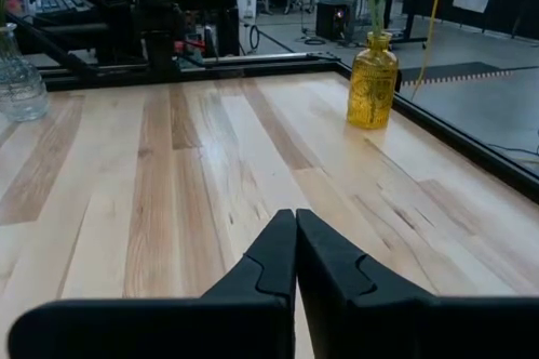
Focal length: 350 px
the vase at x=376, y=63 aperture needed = 6.0 cm.
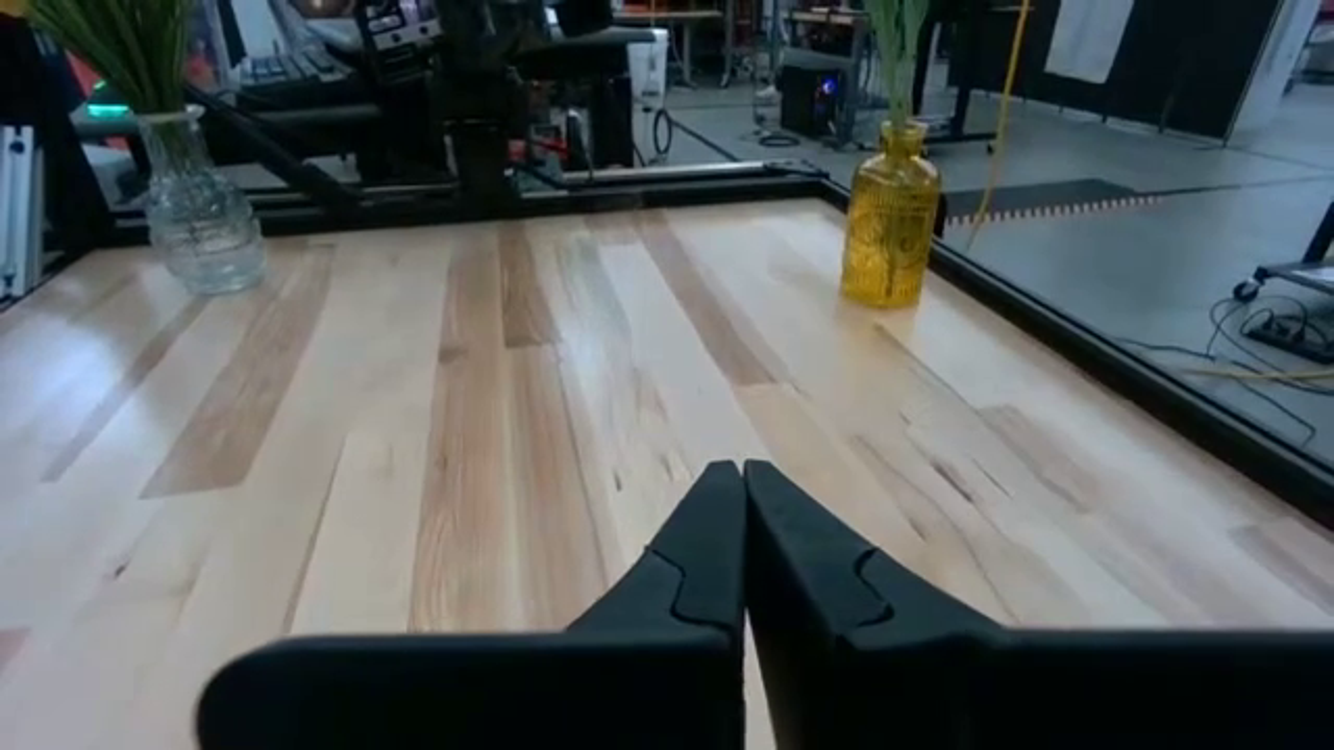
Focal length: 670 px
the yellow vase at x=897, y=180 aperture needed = 6.0 cm.
